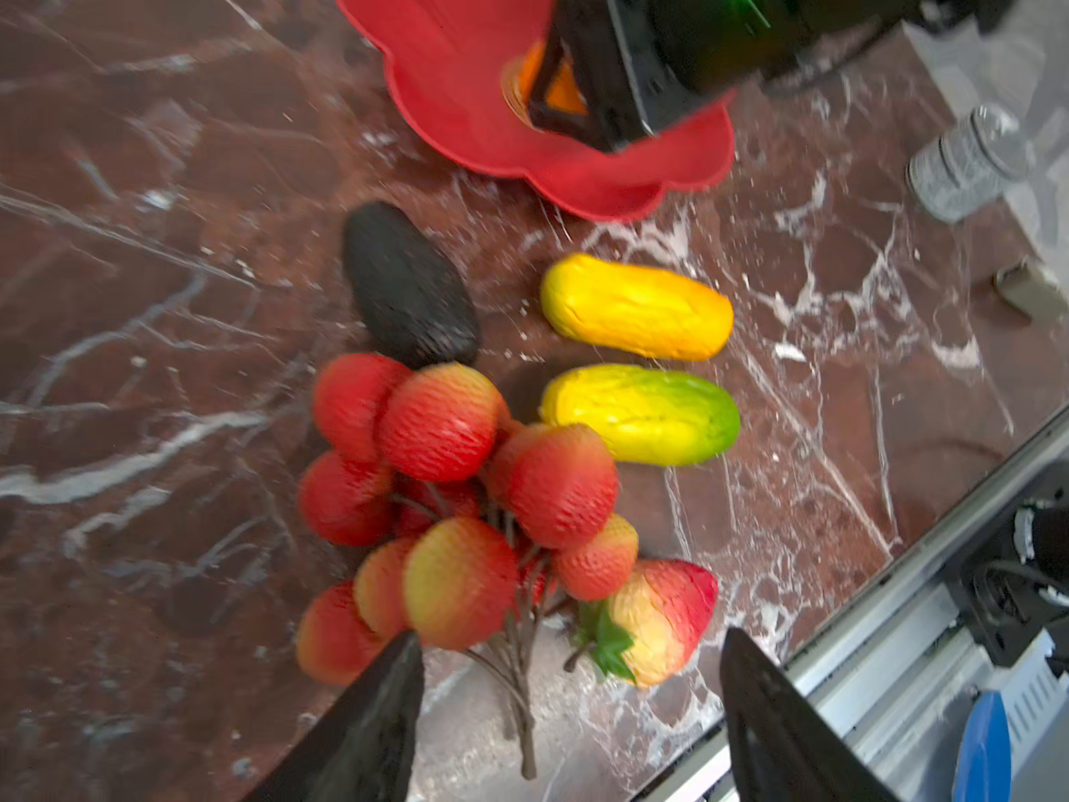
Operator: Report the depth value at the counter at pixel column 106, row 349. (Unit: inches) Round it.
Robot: 8
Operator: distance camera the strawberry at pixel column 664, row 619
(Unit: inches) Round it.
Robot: 8
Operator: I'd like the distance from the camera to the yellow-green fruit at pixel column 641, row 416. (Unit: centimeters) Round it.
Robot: 22
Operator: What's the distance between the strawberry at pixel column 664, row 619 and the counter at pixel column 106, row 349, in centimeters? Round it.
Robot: 27
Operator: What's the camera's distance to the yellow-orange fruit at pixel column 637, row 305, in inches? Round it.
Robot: 10
